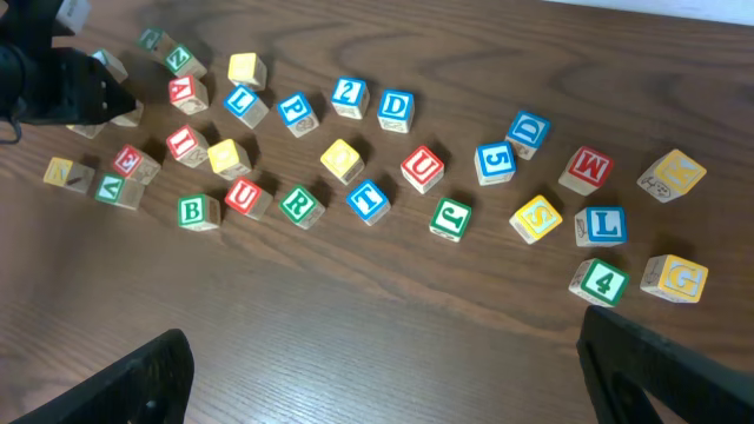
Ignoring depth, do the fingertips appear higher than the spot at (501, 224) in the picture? no
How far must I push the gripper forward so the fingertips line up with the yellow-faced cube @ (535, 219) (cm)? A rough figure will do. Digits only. 23
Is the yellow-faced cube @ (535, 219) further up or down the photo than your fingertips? up
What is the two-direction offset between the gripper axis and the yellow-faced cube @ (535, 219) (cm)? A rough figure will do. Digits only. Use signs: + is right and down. 14, 7
